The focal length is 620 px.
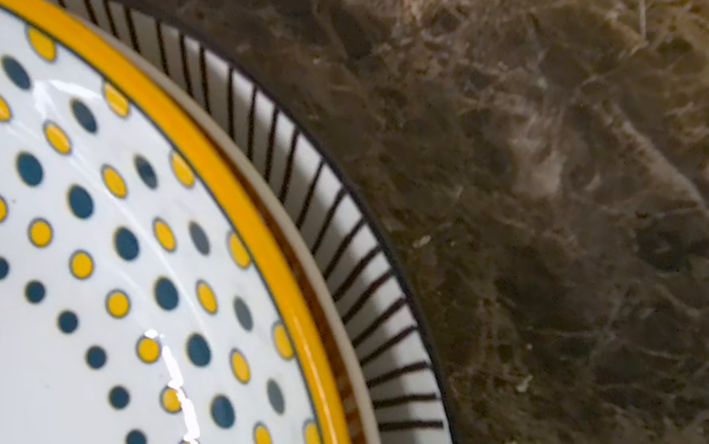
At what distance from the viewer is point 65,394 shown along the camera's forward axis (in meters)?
0.125

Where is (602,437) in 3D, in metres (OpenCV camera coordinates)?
(0.052, 0.043, 0.125)

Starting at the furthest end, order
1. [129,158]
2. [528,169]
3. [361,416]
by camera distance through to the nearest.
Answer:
1. [528,169]
2. [129,158]
3. [361,416]

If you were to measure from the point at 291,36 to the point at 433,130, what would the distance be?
4.0 cm

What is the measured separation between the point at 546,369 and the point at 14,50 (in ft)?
0.382

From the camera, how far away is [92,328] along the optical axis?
0.125m

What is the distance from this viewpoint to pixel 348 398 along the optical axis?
0.304ft

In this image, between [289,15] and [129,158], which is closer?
[129,158]

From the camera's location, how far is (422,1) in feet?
0.480

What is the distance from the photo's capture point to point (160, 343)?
121 mm

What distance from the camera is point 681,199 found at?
0.128 meters

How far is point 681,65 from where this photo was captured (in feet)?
0.433

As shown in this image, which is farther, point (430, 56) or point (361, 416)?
point (430, 56)

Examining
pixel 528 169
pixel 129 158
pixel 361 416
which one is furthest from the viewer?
pixel 528 169

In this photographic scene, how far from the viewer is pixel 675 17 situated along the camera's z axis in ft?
0.438

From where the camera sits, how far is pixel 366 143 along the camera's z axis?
0.477 feet

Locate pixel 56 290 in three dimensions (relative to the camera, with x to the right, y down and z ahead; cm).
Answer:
(-6.2, 1.4, 12.6)

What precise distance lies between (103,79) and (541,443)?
0.107 metres

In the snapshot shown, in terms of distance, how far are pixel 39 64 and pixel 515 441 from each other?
114 mm

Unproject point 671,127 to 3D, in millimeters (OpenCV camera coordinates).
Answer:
(64, -17, 131)

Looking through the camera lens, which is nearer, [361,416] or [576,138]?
[361,416]
